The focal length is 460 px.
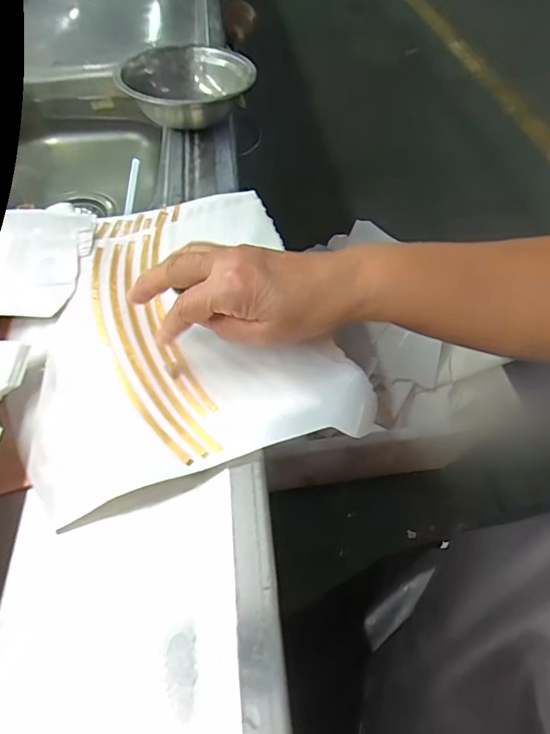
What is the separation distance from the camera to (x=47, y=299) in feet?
1.240

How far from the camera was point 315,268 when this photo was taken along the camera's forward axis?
28.7 cm

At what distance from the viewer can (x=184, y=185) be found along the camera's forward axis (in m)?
0.493

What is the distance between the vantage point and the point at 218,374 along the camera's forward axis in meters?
0.337

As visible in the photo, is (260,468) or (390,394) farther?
(390,394)

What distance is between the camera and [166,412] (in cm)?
31.4

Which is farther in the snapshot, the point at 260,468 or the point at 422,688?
the point at 260,468

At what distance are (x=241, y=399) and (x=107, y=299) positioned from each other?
14.9 cm

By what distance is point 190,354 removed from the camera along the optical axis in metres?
0.347

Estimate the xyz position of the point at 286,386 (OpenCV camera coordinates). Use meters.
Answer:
(0.008, 0.014, 0.324)

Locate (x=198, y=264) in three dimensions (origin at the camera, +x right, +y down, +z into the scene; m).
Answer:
(-0.050, -0.066, 0.296)

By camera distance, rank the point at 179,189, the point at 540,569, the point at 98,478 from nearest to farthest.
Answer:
the point at 540,569 < the point at 98,478 < the point at 179,189

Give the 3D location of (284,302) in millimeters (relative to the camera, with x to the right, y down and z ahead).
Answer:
(6, -39, 275)

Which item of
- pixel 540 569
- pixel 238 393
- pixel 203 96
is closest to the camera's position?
pixel 540 569

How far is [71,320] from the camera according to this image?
365 millimetres

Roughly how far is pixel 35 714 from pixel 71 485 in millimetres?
121

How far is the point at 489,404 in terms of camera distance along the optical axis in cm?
87.9

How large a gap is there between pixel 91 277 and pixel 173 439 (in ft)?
0.578

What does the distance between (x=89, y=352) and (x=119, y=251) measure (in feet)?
0.382

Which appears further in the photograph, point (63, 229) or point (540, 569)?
point (63, 229)

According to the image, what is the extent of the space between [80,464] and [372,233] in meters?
0.830

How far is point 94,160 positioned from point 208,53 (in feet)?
0.820

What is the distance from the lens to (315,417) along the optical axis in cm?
31.2
